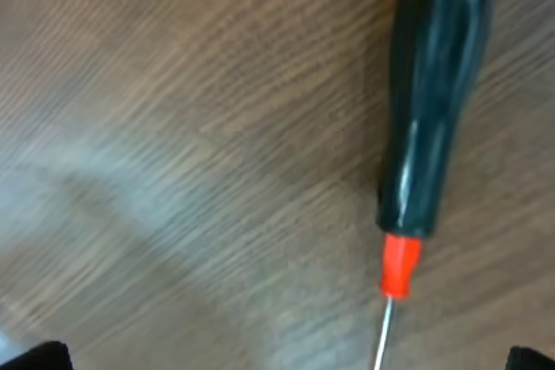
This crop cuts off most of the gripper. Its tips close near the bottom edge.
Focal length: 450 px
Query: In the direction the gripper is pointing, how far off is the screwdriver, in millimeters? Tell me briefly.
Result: Around 41 millimetres to go.
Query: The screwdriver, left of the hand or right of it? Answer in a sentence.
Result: I'd say right.
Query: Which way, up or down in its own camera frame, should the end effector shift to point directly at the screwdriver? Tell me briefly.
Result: Needs to go up.
